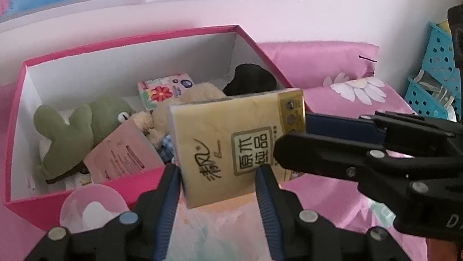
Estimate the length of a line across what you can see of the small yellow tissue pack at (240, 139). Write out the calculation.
Actual span ≈ 4.8 cm
Opposite edges: (234, 97), (248, 193)
Span in pixels = √((248 - 234)² + (193 - 97)²) = 97 px
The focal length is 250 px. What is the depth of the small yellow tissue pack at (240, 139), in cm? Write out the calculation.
Distance = focal length · actual span / span in pixels = 250 · 4.8 / 97 = 12.4 cm
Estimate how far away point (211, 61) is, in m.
0.34
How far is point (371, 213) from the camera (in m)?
0.24
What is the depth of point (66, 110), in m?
0.29
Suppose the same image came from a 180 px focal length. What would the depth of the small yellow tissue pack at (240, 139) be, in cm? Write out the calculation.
Distance = focal length · actual span / span in pixels = 180 · 4.8 / 97 = 8.9 cm
